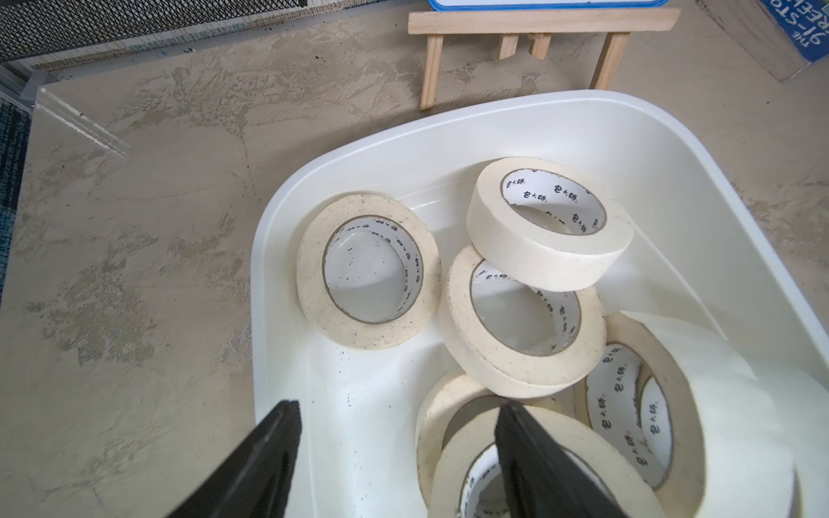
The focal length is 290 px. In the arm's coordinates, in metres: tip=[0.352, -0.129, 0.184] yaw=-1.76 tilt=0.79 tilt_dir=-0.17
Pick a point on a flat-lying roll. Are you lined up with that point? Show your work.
Flat-lying roll: pixel (464, 490)
Going straight down, the gripper lands at: (407, 378)
Gap right in the picture ≈ 0.033 m
Gap up in the picture ≈ -0.052 m
Picture right, in the arm's axes = (cos(yaw), sin(yaw)) = (cos(-1.76), sin(-1.76)) = (-0.188, -0.982)
Picture up, in the arm's axes = (-sin(yaw), cos(yaw)) = (0.982, -0.188)
Move = gap right × picture right + gap up × picture up = 0.033 × (-0.188, -0.982) + (-0.052) × (0.982, -0.188) = (-0.057, -0.023) m
Goal = tip + move = (0.352, -0.129) + (-0.057, -0.023) = (0.295, -0.152) m
Distance to move = √((-0.057)² + (-0.023)²) = 0.061 m
Lined up (within 0.02 m)? 0.061 ≥ 0.02, so no
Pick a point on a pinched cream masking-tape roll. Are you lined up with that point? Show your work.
Pinched cream masking-tape roll: pixel (709, 452)
Going straight down, the gripper lands at: (407, 378)
Gap right in the picture ≈ 0.139 m
Gap up in the picture ≈ -0.022 m
Picture right, in the arm's axes = (cos(yaw), sin(yaw)) = (cos(-1.76), sin(-1.76)) = (-0.188, -0.982)
Picture up, in the arm's axes = (-sin(yaw), cos(yaw)) = (0.982, -0.188)
Move = gap right × picture right + gap up × picture up = 0.139 × (-0.188, -0.982) + (-0.022) × (0.982, -0.188) = (-0.048, -0.132) m
Goal = tip + move = (0.352, -0.129) + (-0.048, -0.132) = (0.304, -0.261) m
Distance to move = √((-0.048)² + (-0.132)²) = 0.140 m
Lined up (within 0.02 m)? 0.140 ≥ 0.02, so no
